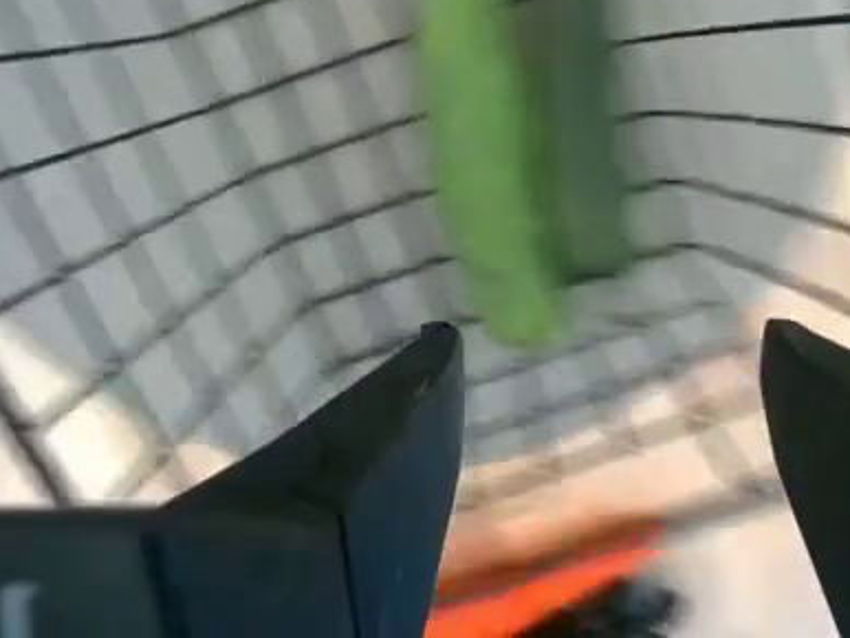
Operator: Would moving the gripper 6cm in its pointing direction leave it still before the green cucumber seen at <483, 133>? (yes/no)
Robot: yes
Operator: Tell me whether the green cucumber seen at <483, 133> is left or right of the end effector.
Robot: The green cucumber seen at <483, 133> lies to the gripper's left.
Operator: wrist cam: the green cucumber seen at <483, 133> above or below the jaws' center line, how far
(in centimeters)
Robot: From the hand camera's perspective, the green cucumber seen at <483, 133> is offset from the gripper centerline by 0.7cm up.
